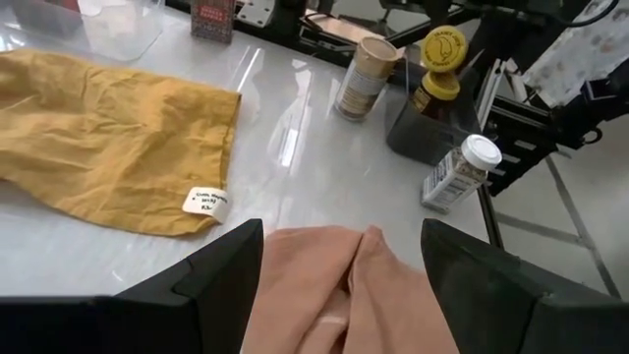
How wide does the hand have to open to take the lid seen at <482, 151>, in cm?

4.4 cm

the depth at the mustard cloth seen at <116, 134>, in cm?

34.9 cm

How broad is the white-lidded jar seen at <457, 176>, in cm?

5.1 cm

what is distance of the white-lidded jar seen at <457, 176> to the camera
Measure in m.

0.377 m

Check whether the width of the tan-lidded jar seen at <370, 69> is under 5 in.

Yes

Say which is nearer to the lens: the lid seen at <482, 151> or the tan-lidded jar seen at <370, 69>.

The lid

